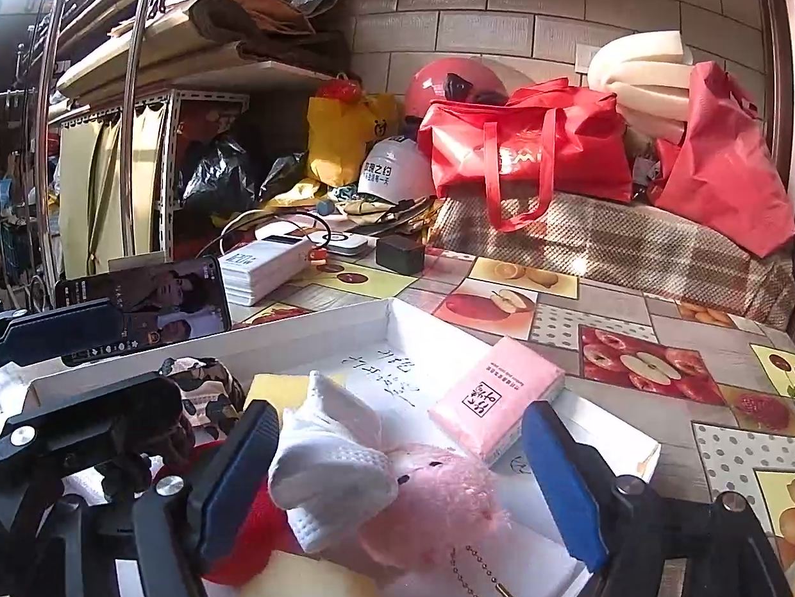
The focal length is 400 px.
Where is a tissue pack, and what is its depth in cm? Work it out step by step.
Location: (494, 404)
Edge pixels: (456, 442), (534, 352)
Size in pixels = √((534 − 456)² + (442 − 352)²) = 119 px
True size ≈ 7.1 cm
Distance from the camera = focal length × true size / size in pixels = 400 × 7.1 / 119 = 23.9 cm
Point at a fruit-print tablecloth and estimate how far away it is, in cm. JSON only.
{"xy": [725, 416], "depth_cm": 25.6}
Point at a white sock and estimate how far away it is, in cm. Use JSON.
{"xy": [334, 469], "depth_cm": 11.5}
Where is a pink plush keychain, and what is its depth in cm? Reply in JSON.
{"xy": [437, 500], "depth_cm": 13.5}
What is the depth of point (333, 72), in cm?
94.9
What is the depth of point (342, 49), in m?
1.031
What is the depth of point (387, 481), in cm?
12.0
